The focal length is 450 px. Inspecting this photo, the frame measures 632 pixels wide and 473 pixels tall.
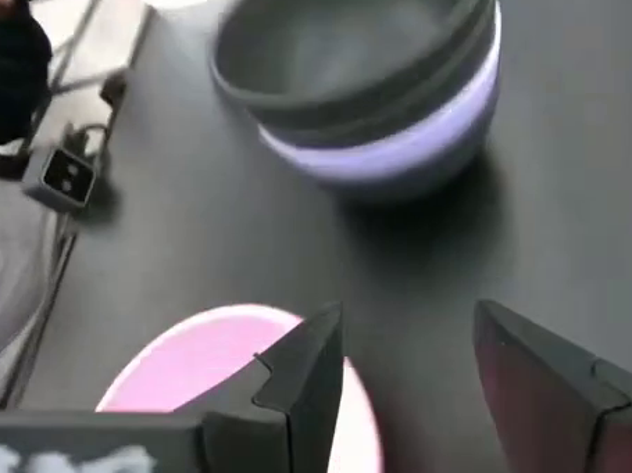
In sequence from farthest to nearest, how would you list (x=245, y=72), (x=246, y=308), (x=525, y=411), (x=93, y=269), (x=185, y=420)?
(x=93, y=269)
(x=245, y=72)
(x=246, y=308)
(x=525, y=411)
(x=185, y=420)

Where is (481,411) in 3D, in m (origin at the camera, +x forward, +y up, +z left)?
(0.228, -0.093, -0.087)

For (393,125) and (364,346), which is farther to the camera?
(364,346)

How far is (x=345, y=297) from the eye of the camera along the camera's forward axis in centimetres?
29.5

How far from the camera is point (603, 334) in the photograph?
0.219 m

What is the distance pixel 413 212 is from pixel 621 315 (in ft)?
0.454

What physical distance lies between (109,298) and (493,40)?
34.2cm

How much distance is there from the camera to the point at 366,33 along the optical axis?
29.3 cm

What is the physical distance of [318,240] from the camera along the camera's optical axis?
0.325m

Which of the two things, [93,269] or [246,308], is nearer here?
[246,308]

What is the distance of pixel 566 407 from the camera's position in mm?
62

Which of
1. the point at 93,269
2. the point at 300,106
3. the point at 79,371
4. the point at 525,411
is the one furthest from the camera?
the point at 93,269

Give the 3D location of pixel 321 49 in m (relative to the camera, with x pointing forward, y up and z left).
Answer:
(0.295, 0.122, -0.004)

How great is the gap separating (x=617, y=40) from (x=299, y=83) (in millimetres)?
228

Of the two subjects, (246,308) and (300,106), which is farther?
(246,308)

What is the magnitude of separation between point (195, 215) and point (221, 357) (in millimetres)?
170

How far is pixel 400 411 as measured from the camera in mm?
247

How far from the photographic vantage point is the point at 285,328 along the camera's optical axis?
22.3cm

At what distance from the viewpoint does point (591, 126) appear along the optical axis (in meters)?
0.275

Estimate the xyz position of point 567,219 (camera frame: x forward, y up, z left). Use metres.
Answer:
(0.255, 0.010, -0.151)

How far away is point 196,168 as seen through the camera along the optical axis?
419mm

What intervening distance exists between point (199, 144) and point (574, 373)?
41.1 centimetres

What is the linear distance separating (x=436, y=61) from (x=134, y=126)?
389 mm
